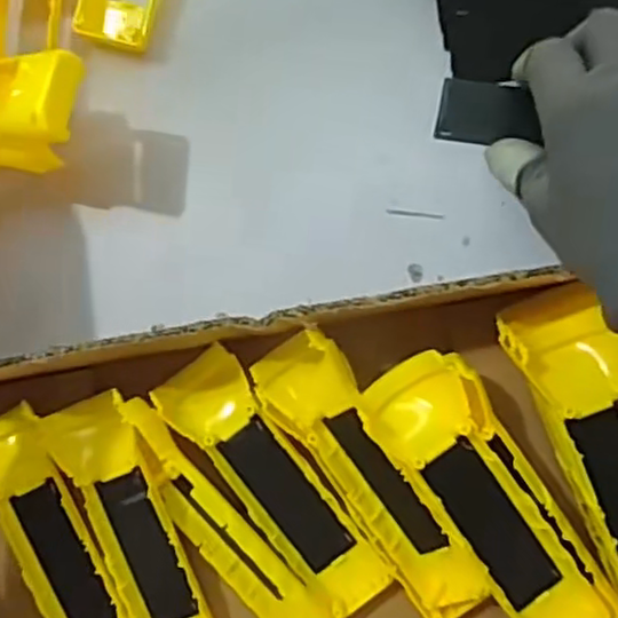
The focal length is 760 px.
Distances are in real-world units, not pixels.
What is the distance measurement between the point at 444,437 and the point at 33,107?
0.250m

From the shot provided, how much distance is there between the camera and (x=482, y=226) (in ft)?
1.298

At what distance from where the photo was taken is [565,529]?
0.380m

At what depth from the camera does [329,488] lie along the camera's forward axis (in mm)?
413

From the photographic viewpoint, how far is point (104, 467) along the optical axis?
425 millimetres

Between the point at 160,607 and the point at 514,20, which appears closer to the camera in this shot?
the point at 514,20

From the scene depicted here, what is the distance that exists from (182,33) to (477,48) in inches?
6.21

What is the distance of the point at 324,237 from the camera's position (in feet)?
1.344

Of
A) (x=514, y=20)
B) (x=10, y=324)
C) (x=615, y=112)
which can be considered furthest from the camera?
(x=10, y=324)

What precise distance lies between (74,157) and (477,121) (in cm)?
21.9

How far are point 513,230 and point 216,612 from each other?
0.882ft

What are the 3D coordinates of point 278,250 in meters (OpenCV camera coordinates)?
(-0.018, -0.031, 0.413)

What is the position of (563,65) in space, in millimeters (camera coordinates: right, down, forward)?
(108, -104, 339)

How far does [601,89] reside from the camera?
12.46 inches

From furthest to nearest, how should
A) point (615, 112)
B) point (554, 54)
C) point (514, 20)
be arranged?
point (514, 20), point (554, 54), point (615, 112)

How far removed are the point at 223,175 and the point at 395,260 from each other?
0.104 meters

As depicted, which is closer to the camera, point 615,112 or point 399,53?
point 615,112

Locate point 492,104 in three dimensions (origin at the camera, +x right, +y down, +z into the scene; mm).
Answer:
(92, -103, 396)

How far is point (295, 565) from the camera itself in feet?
1.361

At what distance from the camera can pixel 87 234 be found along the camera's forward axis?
0.423 m

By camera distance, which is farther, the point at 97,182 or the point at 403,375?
the point at 97,182

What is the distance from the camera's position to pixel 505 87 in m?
0.396

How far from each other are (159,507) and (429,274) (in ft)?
0.641
